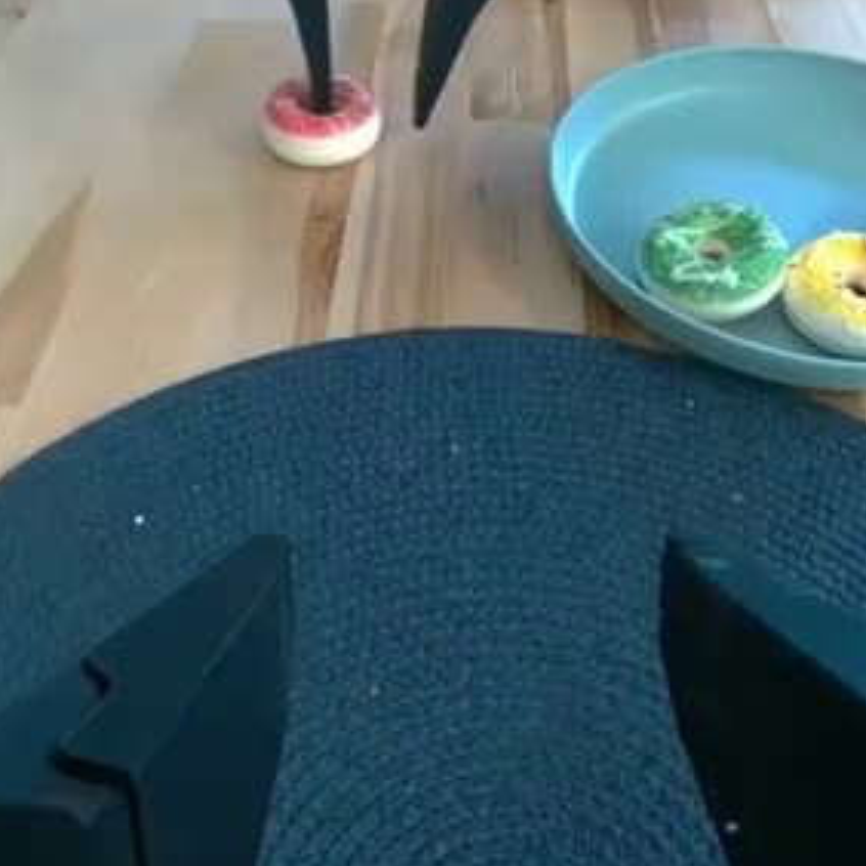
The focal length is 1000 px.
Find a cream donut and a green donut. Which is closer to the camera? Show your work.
Cream donut: at (317, 139), depth: about 38.8 cm
Green donut: at (713, 247), depth: about 33.5 cm
Depths: 33.5 < 38.8
Closer: green donut
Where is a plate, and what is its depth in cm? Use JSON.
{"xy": [799, 133], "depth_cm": 40.2}
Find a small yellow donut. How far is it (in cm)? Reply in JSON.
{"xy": [861, 305], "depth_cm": 31.6}
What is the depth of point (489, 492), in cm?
28.9
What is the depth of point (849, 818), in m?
0.069
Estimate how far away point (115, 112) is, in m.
0.424
